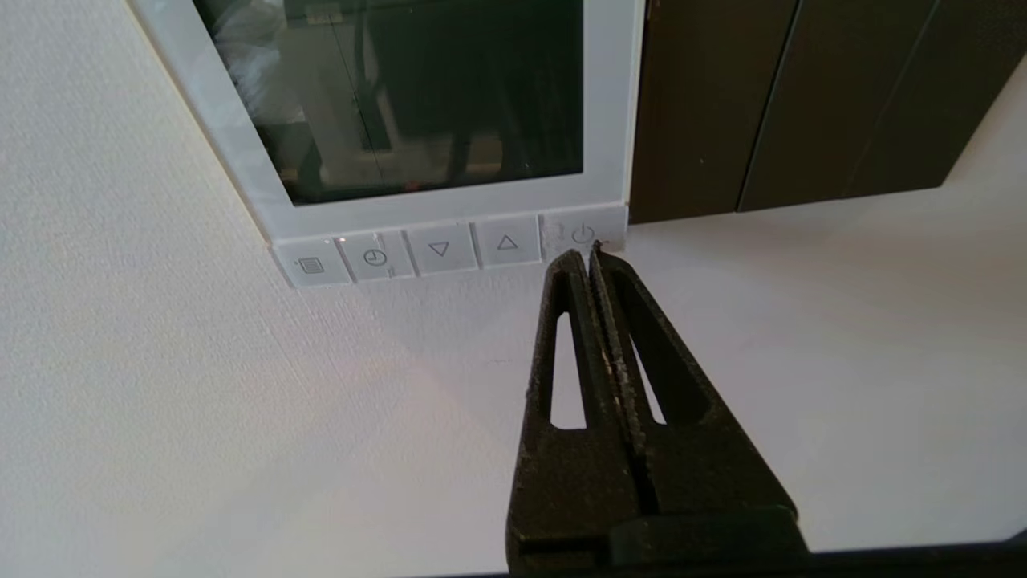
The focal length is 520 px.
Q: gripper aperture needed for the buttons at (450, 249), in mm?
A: 15 mm
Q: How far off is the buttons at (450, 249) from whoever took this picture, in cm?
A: 12.5 cm
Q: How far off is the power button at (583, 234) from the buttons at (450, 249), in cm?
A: 3.2 cm
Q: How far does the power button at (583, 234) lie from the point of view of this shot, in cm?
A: 12.2 cm
